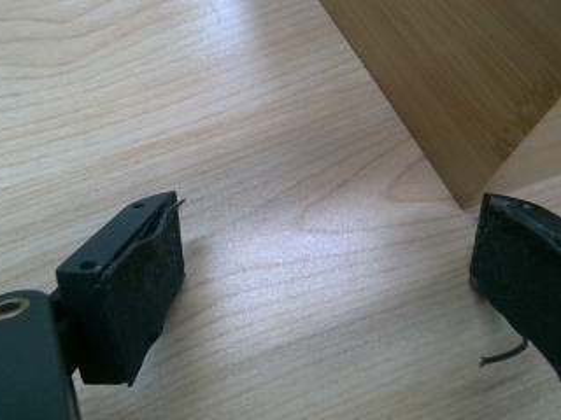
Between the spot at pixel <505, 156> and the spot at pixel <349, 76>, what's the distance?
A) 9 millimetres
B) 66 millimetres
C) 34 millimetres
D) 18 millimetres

B

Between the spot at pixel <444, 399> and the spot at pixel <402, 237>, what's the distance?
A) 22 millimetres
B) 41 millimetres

B

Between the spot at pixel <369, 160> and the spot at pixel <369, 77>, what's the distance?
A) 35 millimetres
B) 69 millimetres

A

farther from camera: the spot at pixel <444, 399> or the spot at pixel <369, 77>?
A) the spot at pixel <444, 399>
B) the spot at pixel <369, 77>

B

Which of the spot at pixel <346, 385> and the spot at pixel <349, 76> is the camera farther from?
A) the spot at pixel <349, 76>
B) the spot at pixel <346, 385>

A

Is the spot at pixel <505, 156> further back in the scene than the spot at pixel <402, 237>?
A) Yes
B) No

B

